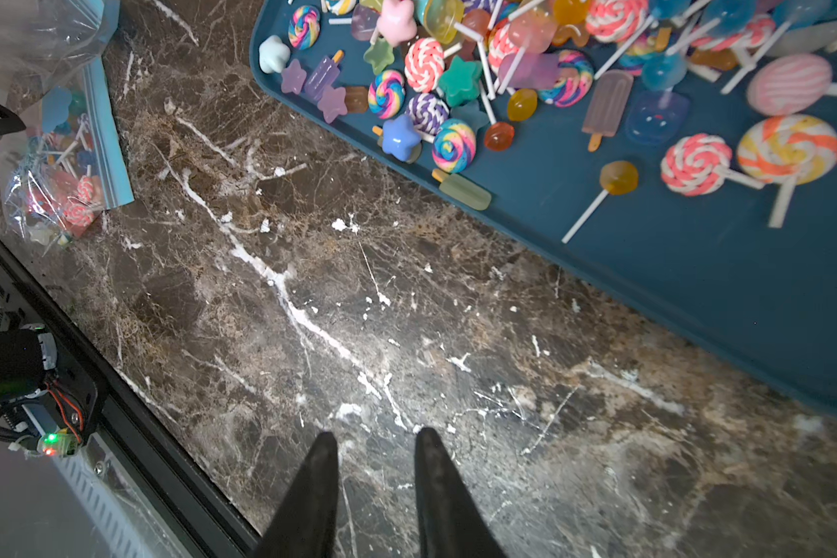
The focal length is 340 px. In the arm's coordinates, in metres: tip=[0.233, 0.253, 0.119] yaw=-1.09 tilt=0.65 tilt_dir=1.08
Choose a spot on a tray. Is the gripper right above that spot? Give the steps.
Tray: at (674, 280)
Where the gripper would land: (449, 362)
Offset right in the image: about 0.104 m
Offset up in the image: about 0.045 m
Image right, in the arm's axes = (cos(yaw), sin(yaw)) = (cos(-1.09), sin(-1.09)) = (0.462, -0.887)
Image up, in the arm's axes = (-sin(yaw), cos(yaw)) = (0.887, 0.462)
Move = offset right * image right + offset up * image up = 0.104 * (0.462, -0.887) + 0.045 * (0.887, 0.462) = (0.088, -0.071) m
Goal = tip + move = (0.233, 0.253) + (0.088, -0.071) = (0.321, 0.182) m
Distance to move = sqrt(0.088^2 + (-0.071)^2) = 0.113 m
Lined up (within 0.02 m)? 0.113 >= 0.02, so no
